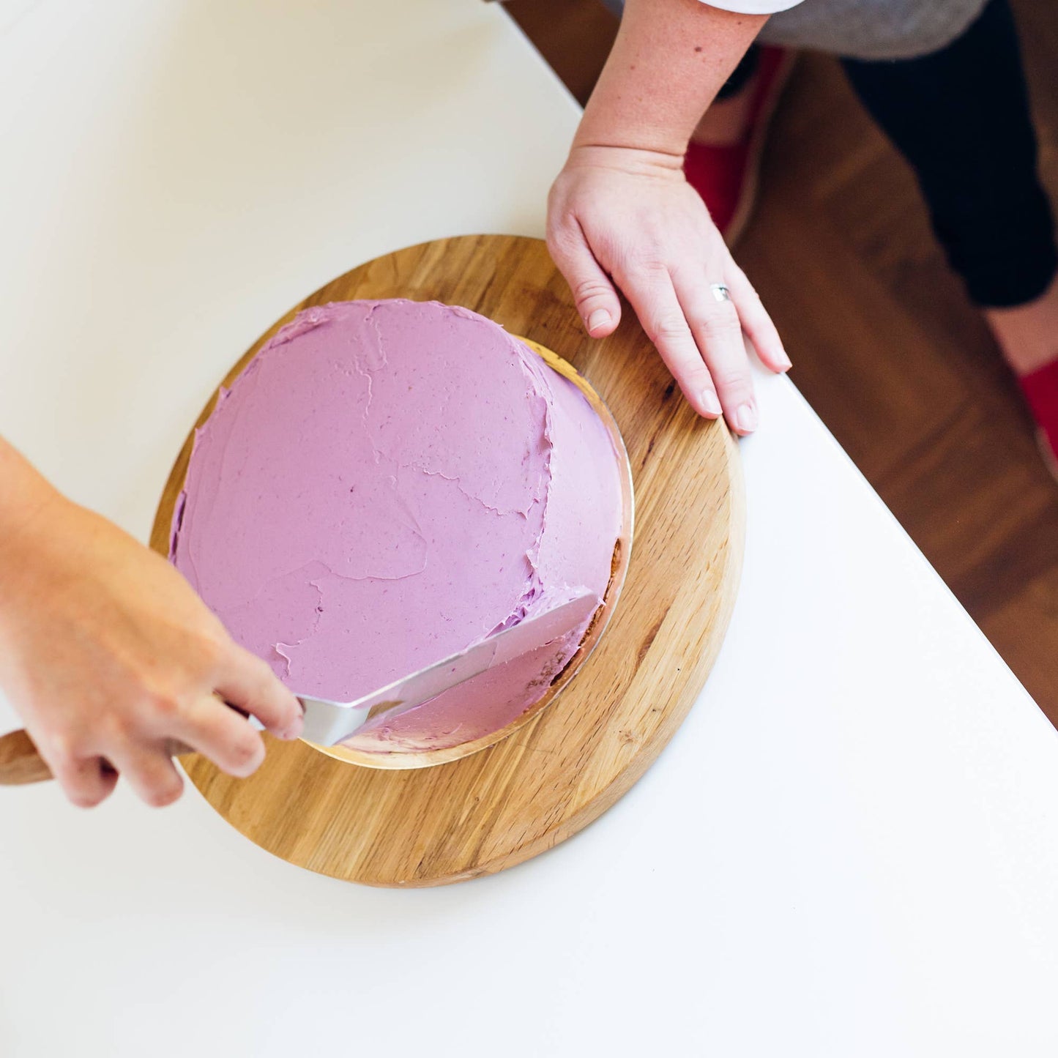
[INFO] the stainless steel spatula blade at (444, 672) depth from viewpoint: 68.4 centimetres
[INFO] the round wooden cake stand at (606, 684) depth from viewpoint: 74.8 centimetres
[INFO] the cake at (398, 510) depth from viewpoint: 70.4 centimetres
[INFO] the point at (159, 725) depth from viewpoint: 59.9 centimetres
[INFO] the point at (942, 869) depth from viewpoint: 70.5 centimetres
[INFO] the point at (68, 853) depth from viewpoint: 83.6 centimetres
